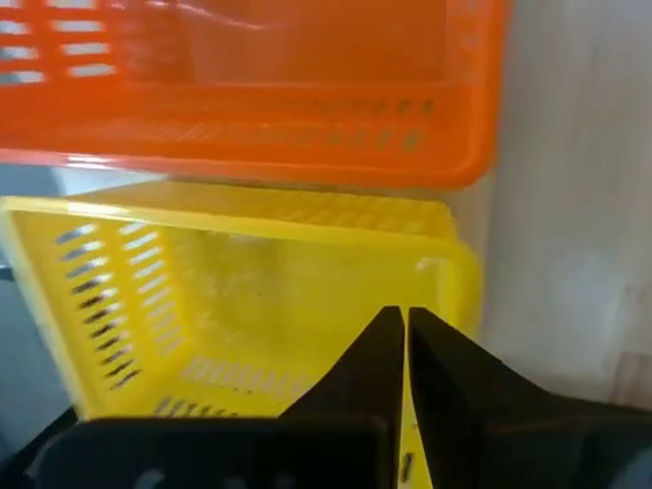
Measured from the camera, the yellow basket located at (239,326) is 27.7 centimetres away.
Looking at pixel (87,448) and pixel (332,268), the one further back is pixel (332,268).
The image puts pixel (553,182) at a depth of 18.7 centimetres.
The z-distance from the camera to pixel (398,353) is 7.8 centimetres.
Measured from the camera, pixel (121,78) is 22.0 centimetres away.
In the real scene, the yellow basket located at (239,326) and pixel (541,261) are separated by 17.8 centimetres, point to point.
Looking through the camera, pixel (541,261) is about 20.3 centimetres away.
